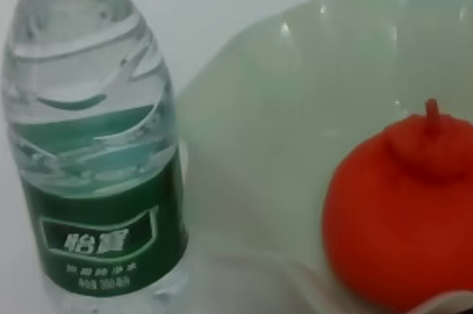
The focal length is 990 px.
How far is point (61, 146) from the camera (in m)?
0.34
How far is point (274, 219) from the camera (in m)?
0.45
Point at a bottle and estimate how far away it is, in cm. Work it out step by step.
Pixel: (92, 141)
Opposite edges: (8, 130), (174, 106)
Span in pixels = sqrt((174 - 8)^2 + (130 - 106)^2) = 168 px
True span: about 5.8 cm
Depth = focal length * true span / span in pixels = 990 * 5.8 / 168 = 34.2 cm
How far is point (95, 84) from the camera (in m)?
0.34
